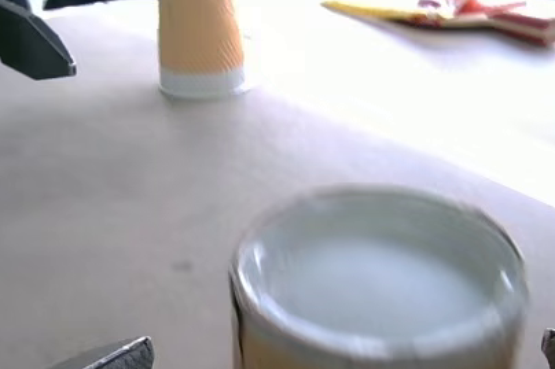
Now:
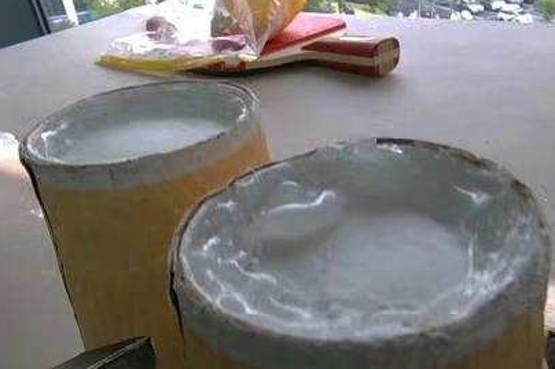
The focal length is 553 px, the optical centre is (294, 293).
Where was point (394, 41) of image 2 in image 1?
out of view
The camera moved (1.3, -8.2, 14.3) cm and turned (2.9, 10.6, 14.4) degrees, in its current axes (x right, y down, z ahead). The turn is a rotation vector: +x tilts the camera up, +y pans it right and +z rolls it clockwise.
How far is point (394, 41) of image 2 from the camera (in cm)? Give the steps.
In image 1: out of view, so can't triangulate
Estimated depth: about 44.2 cm
